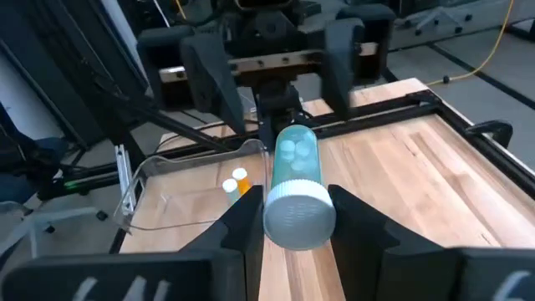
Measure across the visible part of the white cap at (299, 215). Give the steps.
Actual size ≈ 2.5 cm
Endpoints: (299, 180), (299, 249)
Size in the image = 249 - 180 = 69 px
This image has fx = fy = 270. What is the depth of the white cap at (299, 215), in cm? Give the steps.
Depth = focal length × actual size / size in the image = 270 × 2.5 / 69 = 9.8 cm
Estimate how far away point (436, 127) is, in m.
0.608
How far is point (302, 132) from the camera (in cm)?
13.0
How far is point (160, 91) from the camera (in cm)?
19.8
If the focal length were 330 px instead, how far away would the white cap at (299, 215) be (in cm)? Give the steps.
Depth = focal length × actual size / size in the image = 330 × 2.5 / 69 = 12.0 cm
